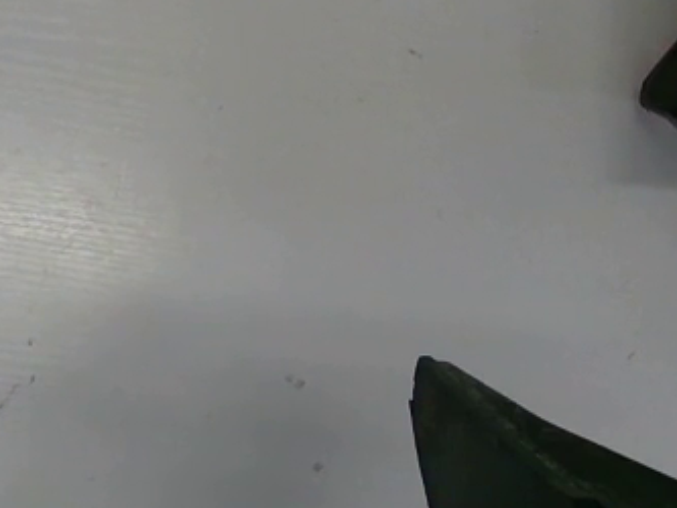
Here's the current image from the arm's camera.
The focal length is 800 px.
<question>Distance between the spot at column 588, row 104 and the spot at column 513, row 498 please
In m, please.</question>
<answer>Roughly 0.333 m in a straight line.</answer>
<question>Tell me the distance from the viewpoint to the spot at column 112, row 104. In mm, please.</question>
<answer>Roughly 342 mm from the viewpoint.</answer>
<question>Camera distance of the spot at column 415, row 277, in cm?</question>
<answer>Its depth is about 37.6 cm.</answer>
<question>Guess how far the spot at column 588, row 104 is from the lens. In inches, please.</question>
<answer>The spot at column 588, row 104 sits about 15.8 in away.</answer>
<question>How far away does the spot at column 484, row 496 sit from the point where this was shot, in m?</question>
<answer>Maybe 0.110 m.</answer>
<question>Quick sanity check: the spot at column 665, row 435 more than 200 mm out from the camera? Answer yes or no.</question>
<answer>yes</answer>
